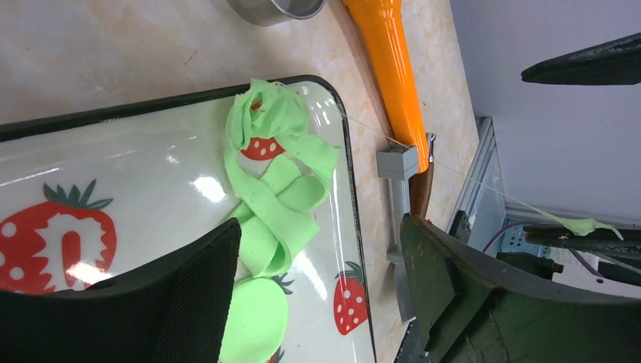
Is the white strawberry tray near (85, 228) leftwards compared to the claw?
yep
